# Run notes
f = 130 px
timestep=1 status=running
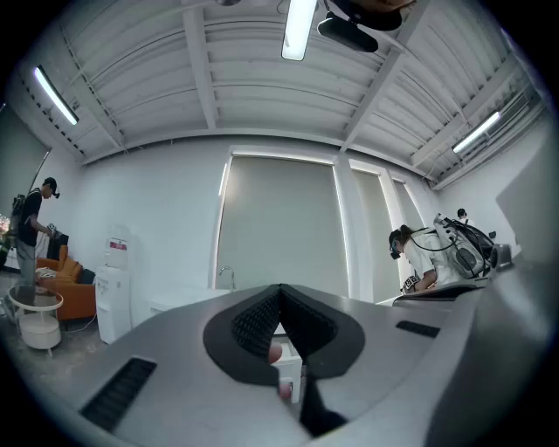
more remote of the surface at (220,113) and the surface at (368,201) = surface at (368,201)
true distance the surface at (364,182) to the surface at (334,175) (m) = 0.55
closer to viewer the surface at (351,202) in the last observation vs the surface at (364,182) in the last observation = surface at (351,202) in the last observation
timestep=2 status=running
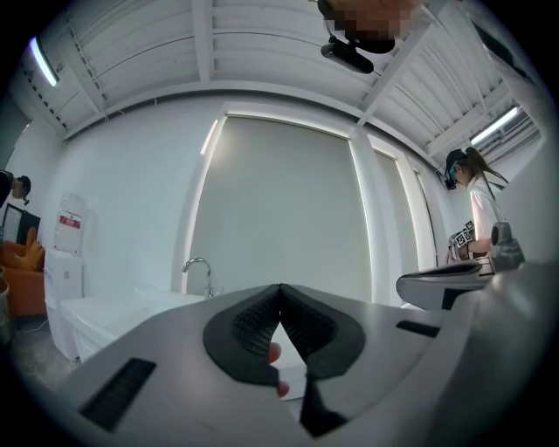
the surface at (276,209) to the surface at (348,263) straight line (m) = 0.71
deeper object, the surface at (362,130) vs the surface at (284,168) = surface at (362,130)
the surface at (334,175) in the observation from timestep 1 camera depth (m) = 1.75
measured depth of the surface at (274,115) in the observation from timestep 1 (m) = 1.39
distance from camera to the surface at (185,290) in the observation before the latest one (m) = 0.99
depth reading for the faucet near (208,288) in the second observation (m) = 0.57
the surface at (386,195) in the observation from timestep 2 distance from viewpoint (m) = 1.06
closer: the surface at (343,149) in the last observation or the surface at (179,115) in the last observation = surface at (179,115) in the last observation
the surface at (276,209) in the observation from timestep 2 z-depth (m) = 0.96
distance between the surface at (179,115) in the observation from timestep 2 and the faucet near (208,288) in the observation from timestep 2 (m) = 1.53
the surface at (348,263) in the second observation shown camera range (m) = 0.96
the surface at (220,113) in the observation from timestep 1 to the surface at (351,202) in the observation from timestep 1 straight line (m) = 2.01
